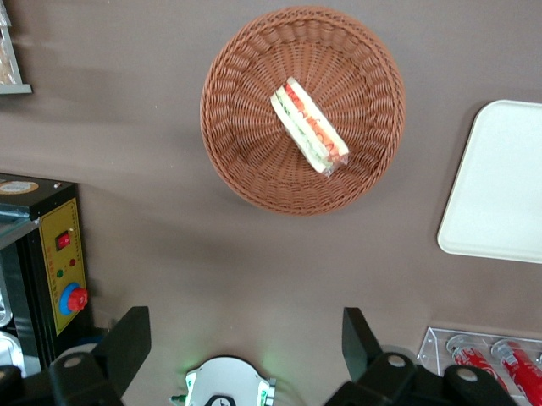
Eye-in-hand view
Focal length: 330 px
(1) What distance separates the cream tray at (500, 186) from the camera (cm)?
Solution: 55 centimeters.
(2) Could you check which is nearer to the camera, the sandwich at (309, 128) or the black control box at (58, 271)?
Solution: The sandwich.
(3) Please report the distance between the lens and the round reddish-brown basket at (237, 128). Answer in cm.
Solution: 52 centimeters.
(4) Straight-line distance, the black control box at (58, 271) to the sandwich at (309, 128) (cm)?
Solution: 47 centimeters.
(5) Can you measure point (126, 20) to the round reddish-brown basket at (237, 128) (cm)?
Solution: 22 centimeters.
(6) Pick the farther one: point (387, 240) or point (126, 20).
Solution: Point (387, 240).
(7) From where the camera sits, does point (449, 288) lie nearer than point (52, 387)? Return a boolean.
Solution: False
